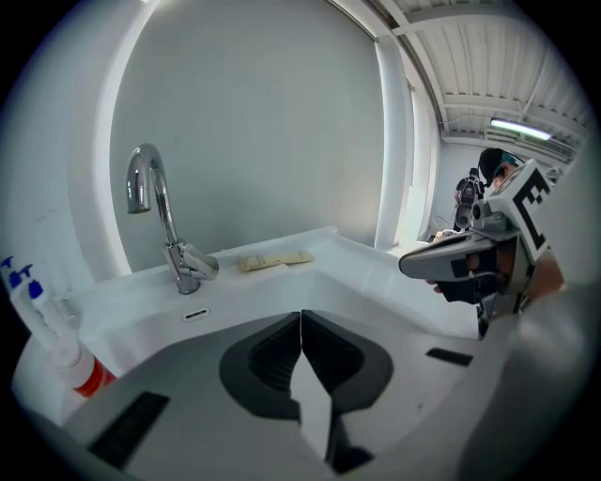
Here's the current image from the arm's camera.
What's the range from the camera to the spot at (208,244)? about 42.4 centimetres
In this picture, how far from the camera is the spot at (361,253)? about 45.2 centimetres
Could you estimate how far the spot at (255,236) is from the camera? about 52.4 centimetres
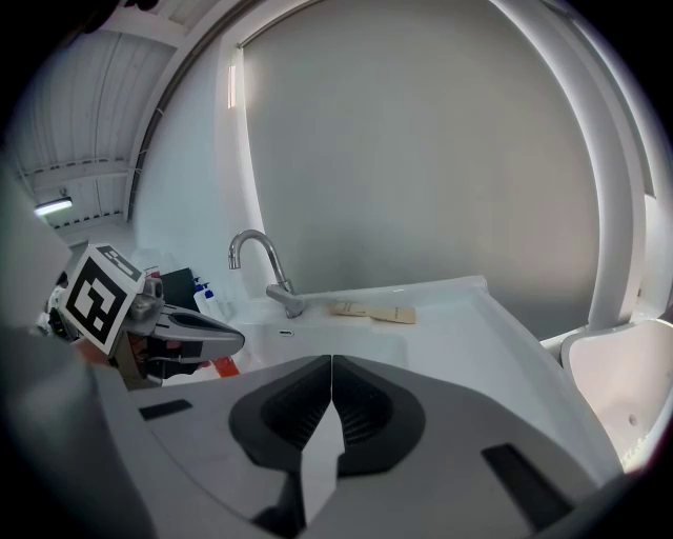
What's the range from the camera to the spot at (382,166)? about 44.4 centimetres
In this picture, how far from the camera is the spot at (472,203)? about 38.1 centimetres
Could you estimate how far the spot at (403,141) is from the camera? about 39.9 centimetres
